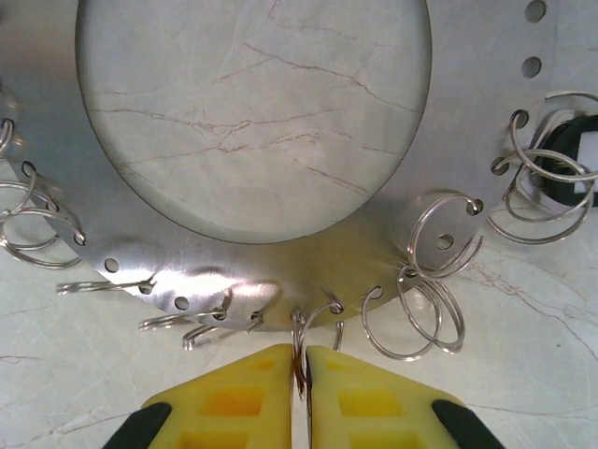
> Does the camera see the point at column 382, row 193 from a shorter distance than the point at column 78, row 407? Return a boolean.
True
> Give me the depth of the point at column 169, row 235.
0.105 meters.
> Range to the point at column 279, row 235?
0.102 meters.
> Estimate the distance between the camera and the point at column 530, row 376.
0.108 meters.
> Could you estimate how far the point at column 363, row 210 is from the camera?
0.098 meters.
